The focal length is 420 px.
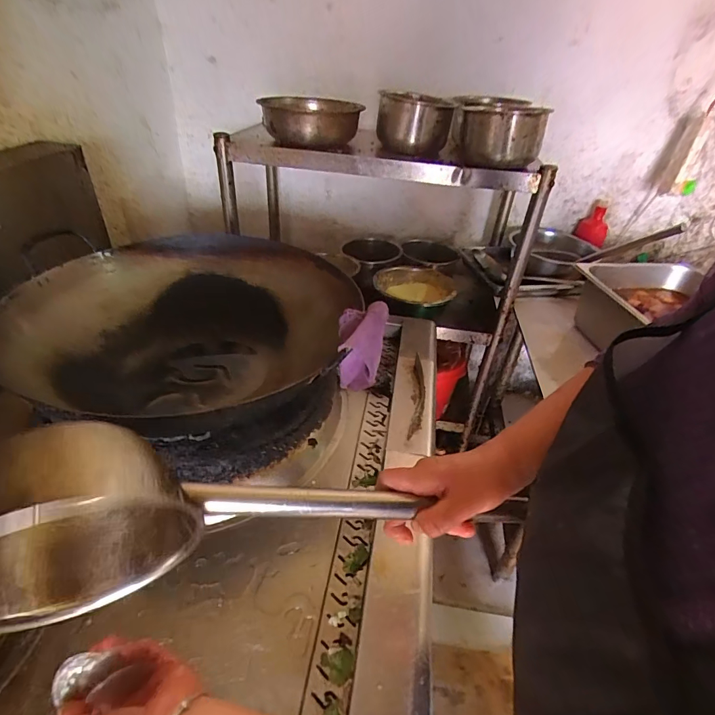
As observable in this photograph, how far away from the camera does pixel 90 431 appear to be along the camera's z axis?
0.915ft

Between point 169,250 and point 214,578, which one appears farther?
point 169,250

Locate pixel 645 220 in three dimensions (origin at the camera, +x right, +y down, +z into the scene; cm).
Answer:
(89.0, -42.5, 130.7)

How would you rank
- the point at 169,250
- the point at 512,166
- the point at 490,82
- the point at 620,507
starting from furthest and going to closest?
the point at 490,82, the point at 512,166, the point at 169,250, the point at 620,507

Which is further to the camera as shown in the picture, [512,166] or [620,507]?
[512,166]

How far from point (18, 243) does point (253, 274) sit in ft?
1.29

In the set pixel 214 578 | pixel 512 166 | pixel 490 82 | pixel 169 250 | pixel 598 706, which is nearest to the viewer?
pixel 598 706

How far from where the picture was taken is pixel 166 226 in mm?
1309

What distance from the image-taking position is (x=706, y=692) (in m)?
0.13

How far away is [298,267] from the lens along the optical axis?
827 mm

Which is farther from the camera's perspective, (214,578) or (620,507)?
(214,578)

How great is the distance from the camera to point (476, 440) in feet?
5.51

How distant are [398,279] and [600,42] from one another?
770 mm

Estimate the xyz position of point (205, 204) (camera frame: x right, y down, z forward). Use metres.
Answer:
(-0.529, -0.533, 1.462)

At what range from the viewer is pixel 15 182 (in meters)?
0.71

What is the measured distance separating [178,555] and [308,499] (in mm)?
110

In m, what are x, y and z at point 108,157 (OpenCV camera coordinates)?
(-0.614, -0.492, 1.032)

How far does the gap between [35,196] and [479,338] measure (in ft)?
3.38

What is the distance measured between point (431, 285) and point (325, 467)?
29.20 inches

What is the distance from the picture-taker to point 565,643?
0.19 m

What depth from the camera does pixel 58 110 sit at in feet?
2.90

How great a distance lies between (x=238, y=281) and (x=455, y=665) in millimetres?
1113

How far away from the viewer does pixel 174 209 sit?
133.9 cm
